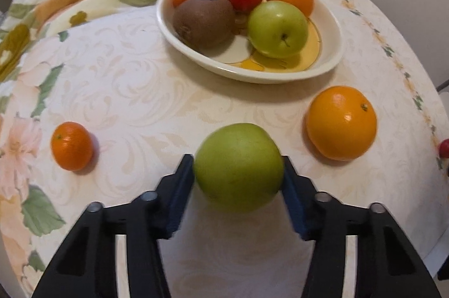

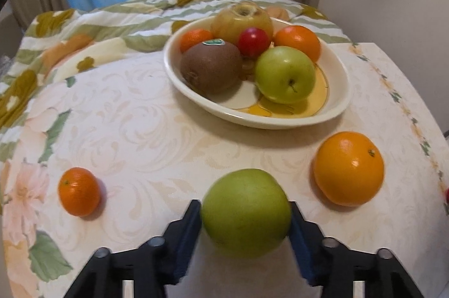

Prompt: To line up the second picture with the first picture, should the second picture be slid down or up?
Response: up

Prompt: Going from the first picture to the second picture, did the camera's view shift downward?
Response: no

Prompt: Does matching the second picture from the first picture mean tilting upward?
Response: yes

